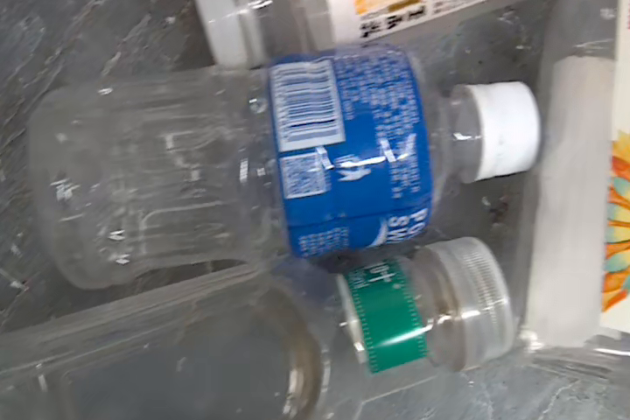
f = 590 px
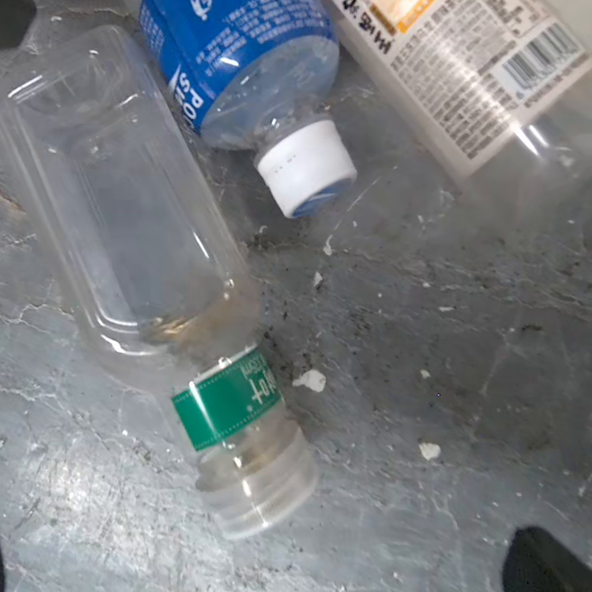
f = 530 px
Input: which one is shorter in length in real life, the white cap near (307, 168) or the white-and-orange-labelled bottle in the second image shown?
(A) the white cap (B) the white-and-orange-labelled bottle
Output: (A) the white cap
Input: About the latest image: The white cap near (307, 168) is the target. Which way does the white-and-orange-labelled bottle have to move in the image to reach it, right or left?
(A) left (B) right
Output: (A) left
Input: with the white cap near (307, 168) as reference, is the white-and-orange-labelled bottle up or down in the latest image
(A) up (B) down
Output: (A) up
